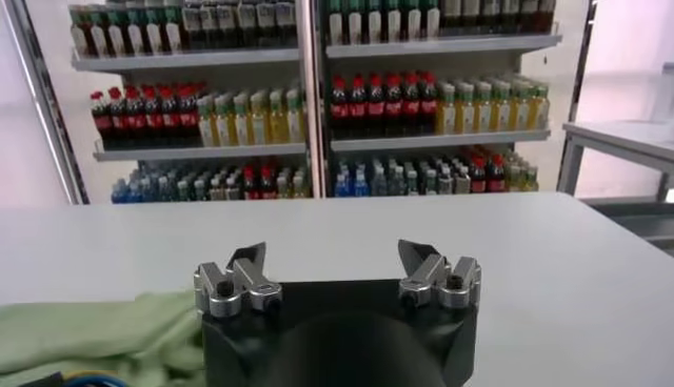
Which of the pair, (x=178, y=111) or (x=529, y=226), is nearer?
(x=529, y=226)

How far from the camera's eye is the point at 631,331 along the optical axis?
0.956ft

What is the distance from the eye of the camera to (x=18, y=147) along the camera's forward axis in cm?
192.9

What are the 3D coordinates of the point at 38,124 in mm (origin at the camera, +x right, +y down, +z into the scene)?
(-1726, -402, 1952)

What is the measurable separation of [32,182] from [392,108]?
2.125 m

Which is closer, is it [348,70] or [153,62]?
[153,62]

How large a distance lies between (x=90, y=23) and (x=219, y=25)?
1.587ft

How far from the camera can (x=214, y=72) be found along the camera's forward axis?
62.61 inches

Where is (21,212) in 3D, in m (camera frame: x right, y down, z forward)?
(-0.566, 0.032, 0.607)

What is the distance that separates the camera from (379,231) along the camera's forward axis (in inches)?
19.38

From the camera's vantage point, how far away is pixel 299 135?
1412 mm

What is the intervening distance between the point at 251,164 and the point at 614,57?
6.602 ft

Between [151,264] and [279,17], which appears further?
[279,17]

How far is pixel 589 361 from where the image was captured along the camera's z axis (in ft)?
0.871

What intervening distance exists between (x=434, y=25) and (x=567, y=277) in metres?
1.199

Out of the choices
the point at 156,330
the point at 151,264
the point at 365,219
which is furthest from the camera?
the point at 365,219

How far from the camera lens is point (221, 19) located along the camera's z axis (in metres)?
1.302

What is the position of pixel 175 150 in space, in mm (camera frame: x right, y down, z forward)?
(-682, -182, 1416)

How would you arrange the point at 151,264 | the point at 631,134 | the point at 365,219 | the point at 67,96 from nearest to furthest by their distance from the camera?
the point at 151,264 → the point at 365,219 → the point at 631,134 → the point at 67,96

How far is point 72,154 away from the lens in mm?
2102

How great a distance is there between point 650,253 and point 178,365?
51.4cm

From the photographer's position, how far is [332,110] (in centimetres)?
137.7

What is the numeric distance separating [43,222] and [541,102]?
155.6cm
